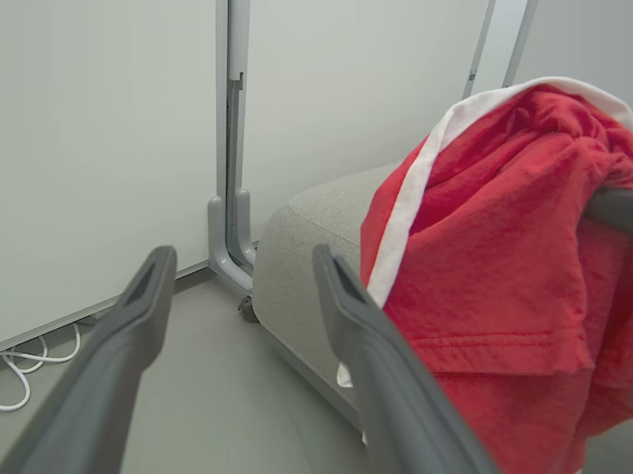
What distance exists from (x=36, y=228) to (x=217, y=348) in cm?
40.3

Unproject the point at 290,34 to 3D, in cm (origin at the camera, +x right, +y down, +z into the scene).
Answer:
(-5.3, -43.1, 75.2)

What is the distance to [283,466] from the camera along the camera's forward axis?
0.542 metres

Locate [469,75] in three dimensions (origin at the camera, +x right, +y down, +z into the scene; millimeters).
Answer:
(556, -599, 1408)

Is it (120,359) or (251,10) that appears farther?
(251,10)

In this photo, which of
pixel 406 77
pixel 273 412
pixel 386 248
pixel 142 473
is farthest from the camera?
pixel 406 77

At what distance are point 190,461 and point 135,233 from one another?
41.3cm

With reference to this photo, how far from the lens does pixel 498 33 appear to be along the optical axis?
1.291 meters

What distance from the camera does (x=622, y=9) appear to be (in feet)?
3.471

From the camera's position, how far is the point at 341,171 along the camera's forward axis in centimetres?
109.9

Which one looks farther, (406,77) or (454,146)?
(406,77)

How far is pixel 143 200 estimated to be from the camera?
0.654m

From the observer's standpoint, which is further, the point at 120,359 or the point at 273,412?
the point at 273,412

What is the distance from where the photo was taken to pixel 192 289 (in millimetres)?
860

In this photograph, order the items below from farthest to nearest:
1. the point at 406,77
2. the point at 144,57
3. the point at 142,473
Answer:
the point at 406,77 > the point at 144,57 > the point at 142,473

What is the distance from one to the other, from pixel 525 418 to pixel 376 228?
116 mm

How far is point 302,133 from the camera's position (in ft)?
2.972

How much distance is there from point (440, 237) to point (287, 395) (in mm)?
554

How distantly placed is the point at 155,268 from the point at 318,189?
0.530 meters

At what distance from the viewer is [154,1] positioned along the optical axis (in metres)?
0.529

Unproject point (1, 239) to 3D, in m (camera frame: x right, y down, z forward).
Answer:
(-0.493, 0.006, 0.490)

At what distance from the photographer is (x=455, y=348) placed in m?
0.187

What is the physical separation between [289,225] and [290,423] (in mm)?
334
